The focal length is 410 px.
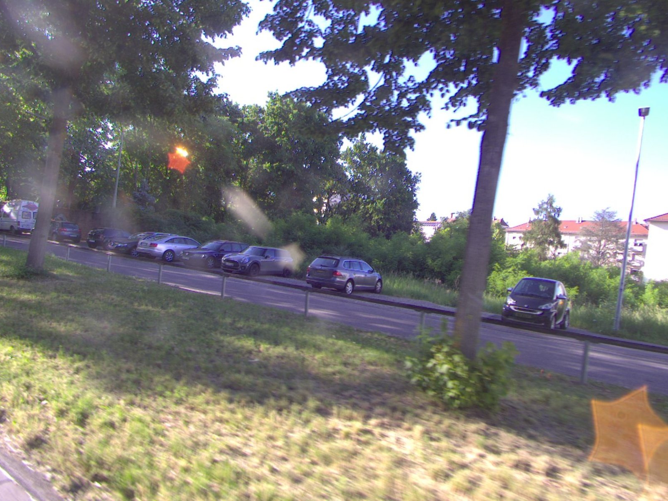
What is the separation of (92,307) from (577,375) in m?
8.18

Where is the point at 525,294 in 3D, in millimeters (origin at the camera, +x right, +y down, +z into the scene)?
(5954, 1312, 12680)

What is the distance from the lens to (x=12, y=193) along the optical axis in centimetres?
4300

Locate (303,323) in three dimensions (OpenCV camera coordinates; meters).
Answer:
(-0.59, 1.35, 7.88)

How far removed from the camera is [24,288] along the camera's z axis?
8.31m

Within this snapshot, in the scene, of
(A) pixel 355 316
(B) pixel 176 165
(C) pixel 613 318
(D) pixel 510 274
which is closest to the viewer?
(A) pixel 355 316

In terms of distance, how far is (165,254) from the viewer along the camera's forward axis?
22307mm

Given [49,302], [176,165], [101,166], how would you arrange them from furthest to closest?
[176,165] > [101,166] > [49,302]

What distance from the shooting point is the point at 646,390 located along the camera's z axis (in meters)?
5.90

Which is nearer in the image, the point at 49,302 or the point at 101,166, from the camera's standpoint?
the point at 49,302

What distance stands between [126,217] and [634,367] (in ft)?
109

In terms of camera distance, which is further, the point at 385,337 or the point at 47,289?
the point at 47,289

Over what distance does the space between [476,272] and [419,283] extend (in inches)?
702

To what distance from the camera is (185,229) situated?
3437 centimetres

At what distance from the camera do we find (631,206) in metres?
13.5

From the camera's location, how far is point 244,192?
65775 millimetres

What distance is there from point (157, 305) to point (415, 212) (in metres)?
71.9

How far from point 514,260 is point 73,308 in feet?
75.4

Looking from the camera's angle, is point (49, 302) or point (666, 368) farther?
point (666, 368)

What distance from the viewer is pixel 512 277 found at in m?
22.1

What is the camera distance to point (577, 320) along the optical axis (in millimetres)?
14878

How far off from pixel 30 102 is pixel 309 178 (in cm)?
4407

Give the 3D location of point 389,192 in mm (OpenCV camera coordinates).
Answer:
(10073, -10084, 74715)
